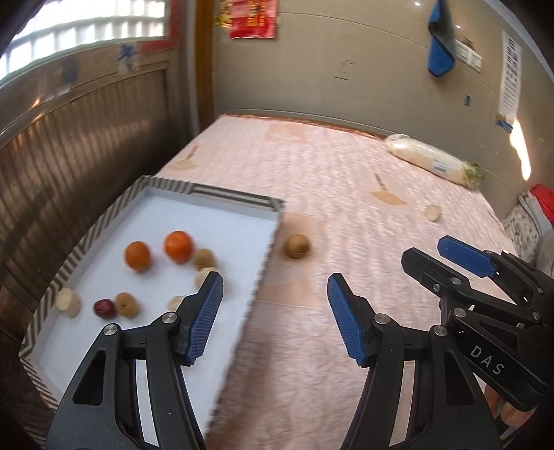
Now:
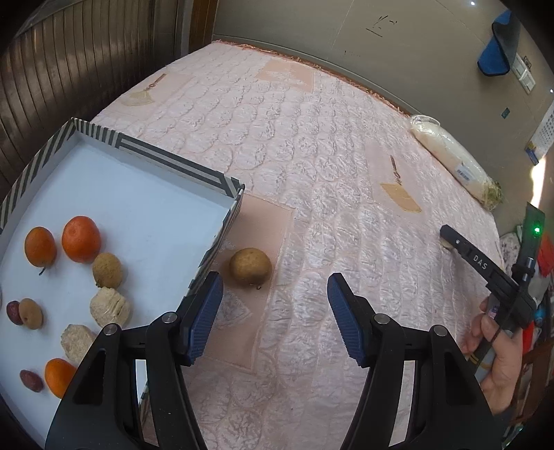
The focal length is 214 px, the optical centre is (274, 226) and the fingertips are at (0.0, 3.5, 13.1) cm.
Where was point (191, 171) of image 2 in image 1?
[249, 200]
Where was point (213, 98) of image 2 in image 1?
[241, 160]
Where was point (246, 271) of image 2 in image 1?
[295, 245]
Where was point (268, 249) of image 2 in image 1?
[305, 234]
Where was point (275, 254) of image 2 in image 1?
[310, 239]
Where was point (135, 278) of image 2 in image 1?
[225, 266]
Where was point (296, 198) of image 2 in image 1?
[315, 210]
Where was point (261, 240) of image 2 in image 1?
[299, 231]
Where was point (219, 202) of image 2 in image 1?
[268, 218]
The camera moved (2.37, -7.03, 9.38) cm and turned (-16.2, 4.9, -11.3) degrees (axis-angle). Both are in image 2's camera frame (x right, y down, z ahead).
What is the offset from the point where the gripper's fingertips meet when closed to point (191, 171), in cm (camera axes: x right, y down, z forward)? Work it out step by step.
Match in image 1: (249, 200)
Lens distortion: too large to triangulate
Depth by eye: about 14.6 cm
Right of the camera: about -6.1 cm
Down from the camera: about -4.0 cm
From the fingertips = (right, down, depth) - fingertips = (-6.1, -4.0, 14.6) - (0.0, 3.5, 13.1) = (-6.1, -7.5, 1.5) cm
If I closed now, would that point be between the fingertips? no
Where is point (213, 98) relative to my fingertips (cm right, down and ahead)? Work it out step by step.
Match in image 1: (241, 160)
Lens distortion: too large to triangulate
Depth by eye: about 24.0 cm
Right of the camera: about -8.1 cm
Down from the camera: about -17.1 cm
From the fingertips = (right, down, depth) - fingertips = (-8.1, -17.1, 24.0) - (0.0, 3.5, 13.1) = (-8.1, -20.6, 10.9) cm
If I closed now, would that point be between the fingertips? no
